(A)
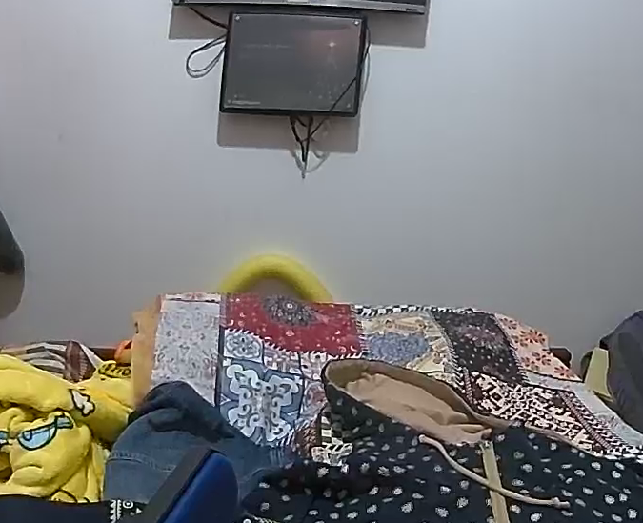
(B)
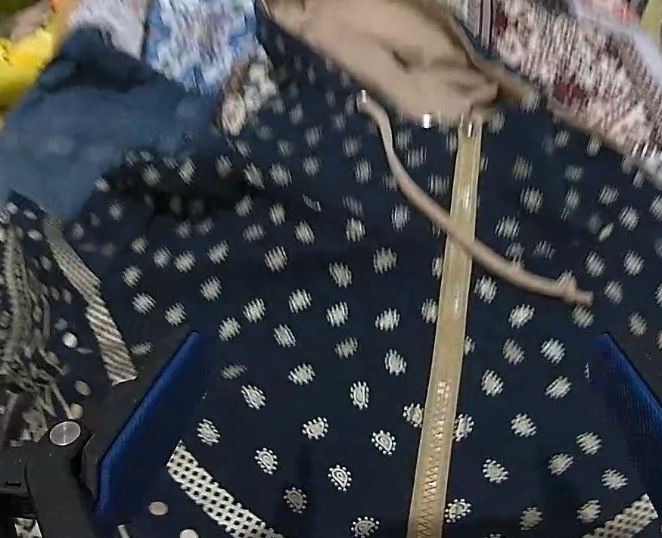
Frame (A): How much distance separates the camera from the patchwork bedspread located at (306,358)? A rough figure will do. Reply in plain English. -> Roughly 3 ft.
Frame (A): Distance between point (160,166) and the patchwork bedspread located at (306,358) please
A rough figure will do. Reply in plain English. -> The distance is about 3 ft.
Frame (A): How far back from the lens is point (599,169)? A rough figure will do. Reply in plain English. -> It's roughly 6 ft from the lens.
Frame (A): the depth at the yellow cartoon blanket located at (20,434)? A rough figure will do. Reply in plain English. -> Looks like 2 ft.
